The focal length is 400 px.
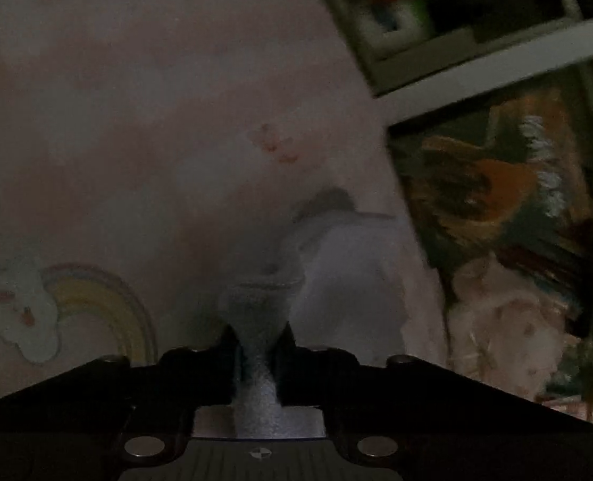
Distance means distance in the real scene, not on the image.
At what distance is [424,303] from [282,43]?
1.047ft

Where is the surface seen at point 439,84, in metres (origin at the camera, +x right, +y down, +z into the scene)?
(0.169, -0.180, 0.418)

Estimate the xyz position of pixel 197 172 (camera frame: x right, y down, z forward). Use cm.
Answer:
(-5.0, -3.4, 19.5)

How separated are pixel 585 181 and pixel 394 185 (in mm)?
245

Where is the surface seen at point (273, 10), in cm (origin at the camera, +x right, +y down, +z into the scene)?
(-1.6, -20.2, 30.7)

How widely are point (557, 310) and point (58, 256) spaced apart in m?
0.573

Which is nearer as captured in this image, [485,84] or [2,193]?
[2,193]

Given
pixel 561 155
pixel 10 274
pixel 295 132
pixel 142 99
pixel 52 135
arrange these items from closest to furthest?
1. pixel 10 274
2. pixel 52 135
3. pixel 142 99
4. pixel 295 132
5. pixel 561 155

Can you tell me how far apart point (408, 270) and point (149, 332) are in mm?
320

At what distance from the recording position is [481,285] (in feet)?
1.615

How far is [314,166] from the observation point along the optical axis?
0.298 meters

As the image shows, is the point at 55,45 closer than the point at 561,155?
Yes

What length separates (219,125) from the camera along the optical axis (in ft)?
0.714

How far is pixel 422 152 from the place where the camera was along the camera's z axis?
440mm

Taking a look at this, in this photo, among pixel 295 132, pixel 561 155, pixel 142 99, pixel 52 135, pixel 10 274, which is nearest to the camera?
pixel 10 274

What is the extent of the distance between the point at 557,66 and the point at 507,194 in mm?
166

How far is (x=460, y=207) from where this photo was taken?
44.0 centimetres

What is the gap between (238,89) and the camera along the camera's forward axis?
0.240 metres

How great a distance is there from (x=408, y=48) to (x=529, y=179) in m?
0.232

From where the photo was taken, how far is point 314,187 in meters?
0.291

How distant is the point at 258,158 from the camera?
24.1 cm

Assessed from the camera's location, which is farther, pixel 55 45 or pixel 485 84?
pixel 485 84

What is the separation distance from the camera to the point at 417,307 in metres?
0.421
